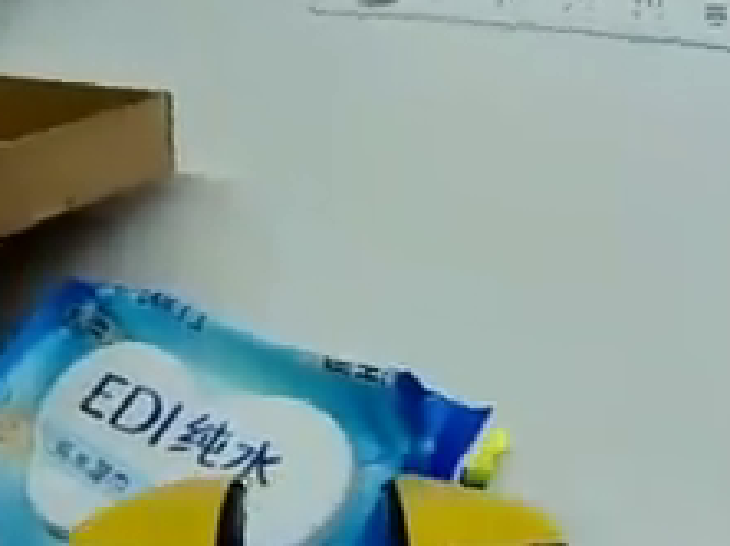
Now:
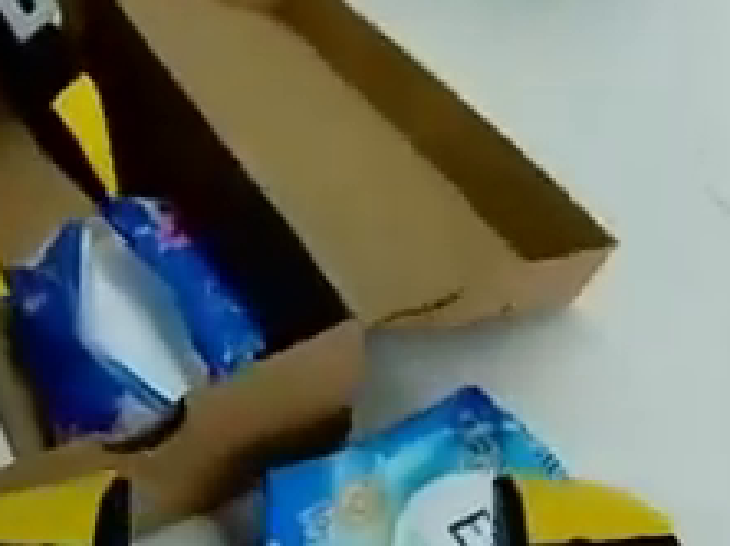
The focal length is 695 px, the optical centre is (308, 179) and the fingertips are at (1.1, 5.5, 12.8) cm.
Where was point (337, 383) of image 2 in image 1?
out of view
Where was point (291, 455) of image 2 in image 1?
out of view
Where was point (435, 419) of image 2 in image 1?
[41, 324]
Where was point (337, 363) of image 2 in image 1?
out of view
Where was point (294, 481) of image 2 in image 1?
out of view
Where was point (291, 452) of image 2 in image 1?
out of view
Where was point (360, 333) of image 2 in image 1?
out of view
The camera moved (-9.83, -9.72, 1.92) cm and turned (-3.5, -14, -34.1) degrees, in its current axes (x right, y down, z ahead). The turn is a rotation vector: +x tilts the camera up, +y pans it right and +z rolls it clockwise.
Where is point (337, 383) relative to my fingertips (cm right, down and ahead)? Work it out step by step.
Same point in image 1: out of view, so can't triangulate
Depth by eye ≈ 22.9 cm
Right of the camera ≈ 1.0 cm
Down from the camera ≈ 6.9 cm
From the fingertips = (right, down, depth) − fingertips = (1.0, 6.9, 22.9) − (1.1, 5.5, 12.8) = (-0.1, 1.4, 10.1) cm
Between the fingers? no
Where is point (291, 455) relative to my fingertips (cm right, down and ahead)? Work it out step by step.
Same point in image 1: out of view, so can't triangulate
Depth by eye ≈ 24.7 cm
Right of the camera ≈ -0.7 cm
Down from the camera ≈ 10.4 cm
From the fingertips = (right, down, depth) − fingertips = (-0.7, 10.4, 24.7) − (1.1, 5.5, 12.8) = (-1.8, 4.9, 11.9) cm
Between the fingers? no
